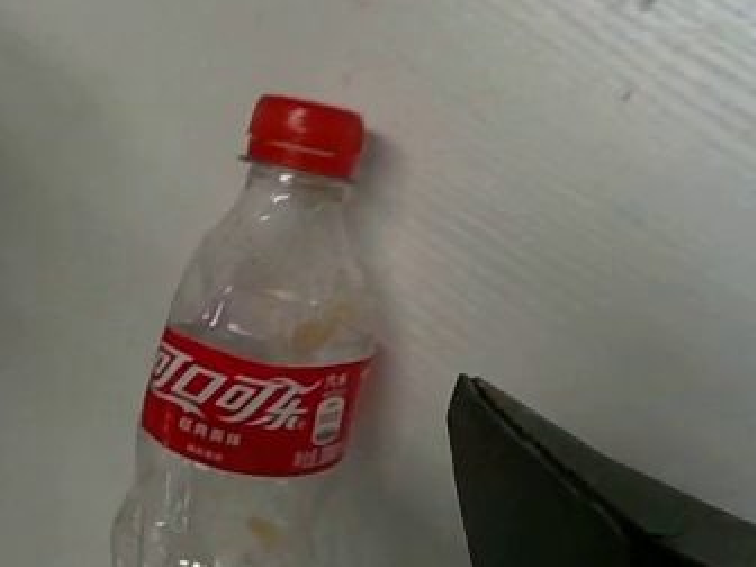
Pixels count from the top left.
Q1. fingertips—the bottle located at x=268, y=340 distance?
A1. It measures 2.8 inches.

